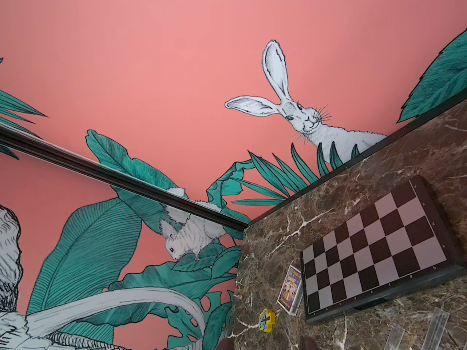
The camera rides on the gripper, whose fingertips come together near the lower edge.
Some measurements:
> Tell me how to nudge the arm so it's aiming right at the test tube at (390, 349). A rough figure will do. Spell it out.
Right eighteen centimetres; down twenty-four centimetres
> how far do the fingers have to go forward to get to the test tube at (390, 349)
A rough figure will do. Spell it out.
Seventeen centimetres
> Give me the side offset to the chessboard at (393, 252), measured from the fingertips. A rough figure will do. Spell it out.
Right nineteen centimetres
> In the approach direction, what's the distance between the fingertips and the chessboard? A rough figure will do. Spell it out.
Twenty-four centimetres
